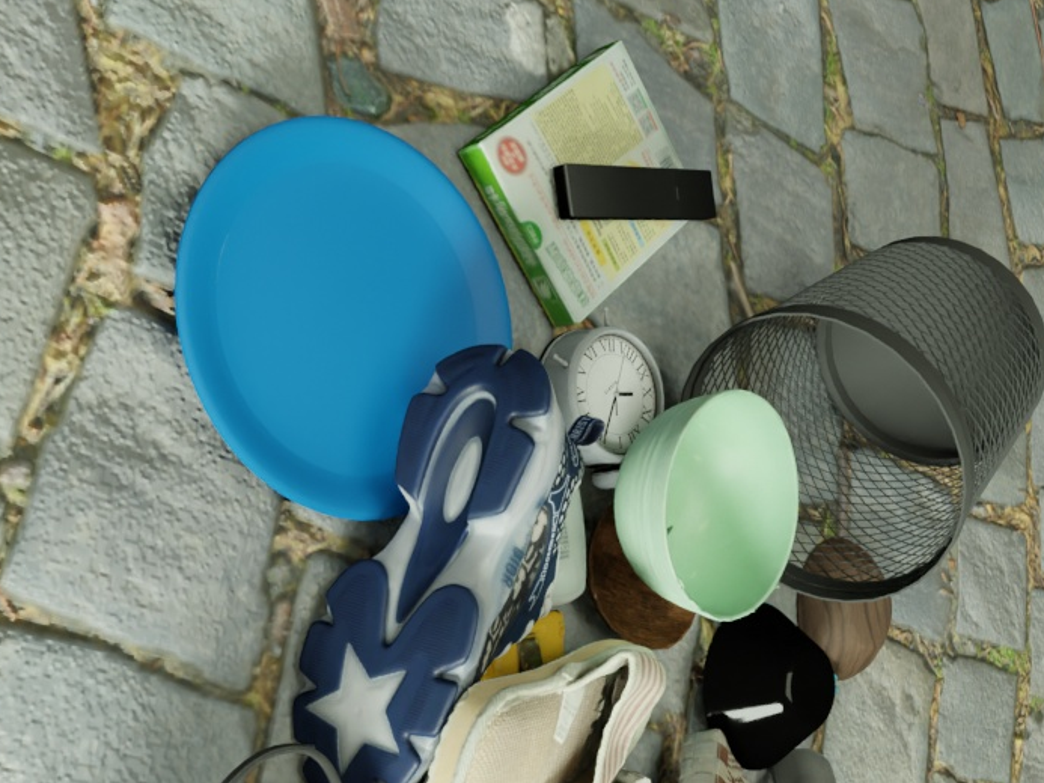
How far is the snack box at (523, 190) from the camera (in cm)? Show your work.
Opposite edges: (535, 94), (635, 272)
Real size: about 13.8 cm
Size in pixels = sqrt((635 - 535)^2 + (272 - 94)^2) = 204 px
Focal length: about 1380 px
Depth = focal length * real size / size in pixels = 1380 * 13.8 / 204 = 93.4 cm
